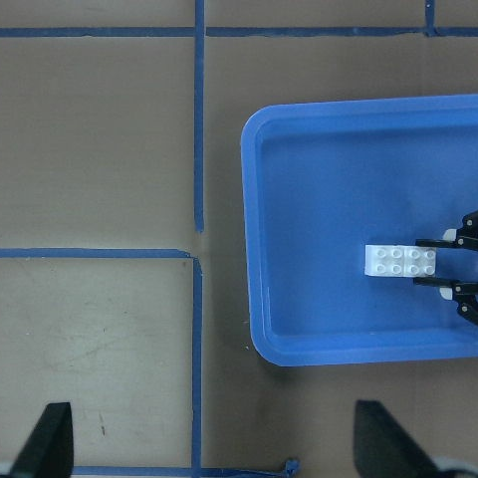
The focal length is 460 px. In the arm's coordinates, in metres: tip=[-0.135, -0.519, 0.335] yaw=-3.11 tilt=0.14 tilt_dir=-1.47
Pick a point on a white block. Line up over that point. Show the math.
White block: pixel (386, 261)
Spot straight below the gripper: (197, 302)
Gap right in the picture ≈ 0.196 m
Gap up in the picture ≈ 0.042 m
Picture right, in the arm's axes = (cos(yaw), sin(yaw)) = (cos(-3.11), sin(-3.11)) = (-1.000, -0.032)
Picture up, in the arm's axes = (-sin(yaw), cos(yaw)) = (0.032, -1.000)
Move = gap right × picture right + gap up × picture up = 0.196 × (-1.000, -0.032) + 0.042 × (0.032, -1.000) = (-0.195, -0.048) m
Goal = tip + move = (-0.135, -0.519) + (-0.195, -0.048) = (-0.330, -0.567) m
Length of the move = √((-0.195)² + (-0.048)²) = 0.201 m
Already lined up (within 0.02 m)? 0.201 ≥ 0.02, so no
